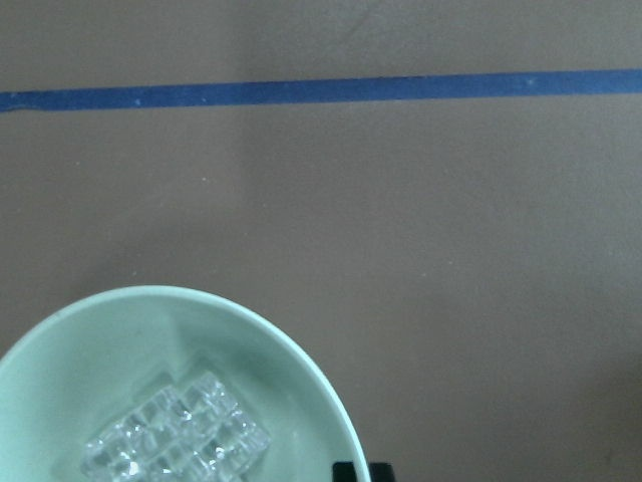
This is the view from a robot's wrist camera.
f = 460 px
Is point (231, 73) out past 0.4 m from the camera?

No

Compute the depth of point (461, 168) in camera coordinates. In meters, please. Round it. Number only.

0.19

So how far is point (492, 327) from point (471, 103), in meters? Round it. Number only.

0.09

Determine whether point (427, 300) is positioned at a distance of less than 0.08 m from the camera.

No

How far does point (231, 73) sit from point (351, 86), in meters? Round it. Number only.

0.05

